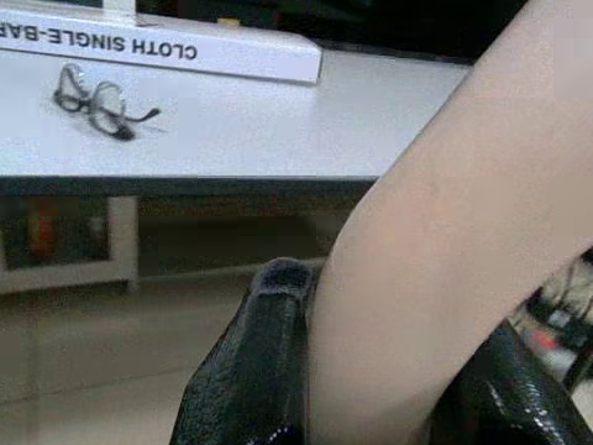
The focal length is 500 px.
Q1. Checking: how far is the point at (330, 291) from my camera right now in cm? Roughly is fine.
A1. 7 cm

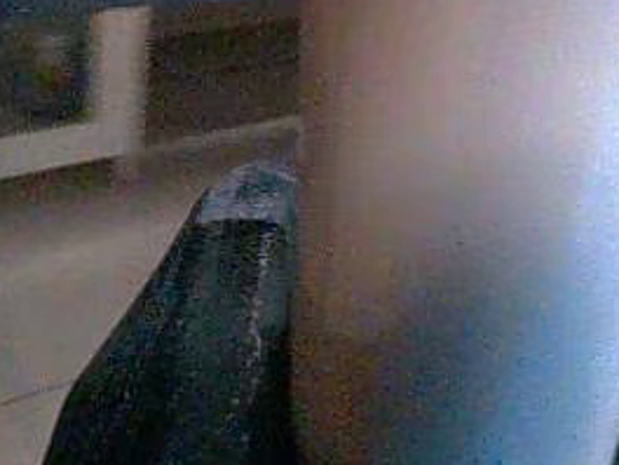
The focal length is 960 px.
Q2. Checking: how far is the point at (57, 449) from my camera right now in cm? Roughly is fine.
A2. 7 cm

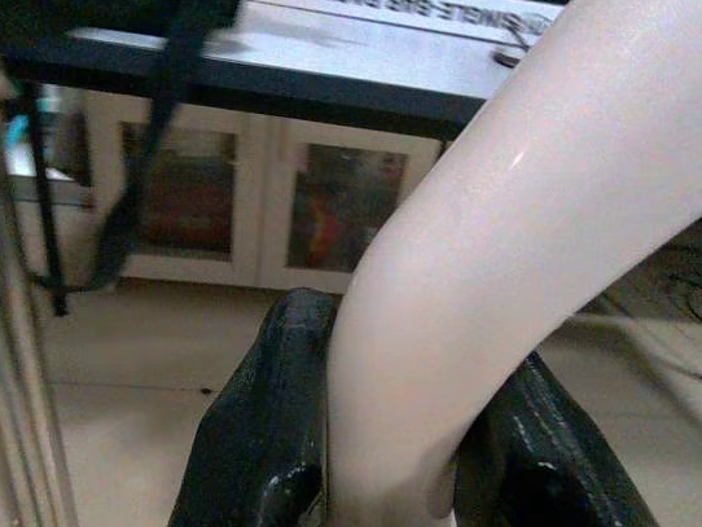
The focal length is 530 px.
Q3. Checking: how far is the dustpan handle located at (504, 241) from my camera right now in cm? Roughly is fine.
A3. 6 cm

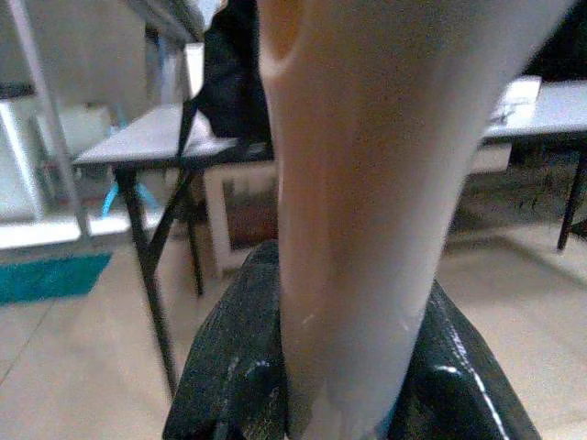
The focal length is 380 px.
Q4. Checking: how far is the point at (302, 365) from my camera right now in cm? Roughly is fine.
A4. 6 cm

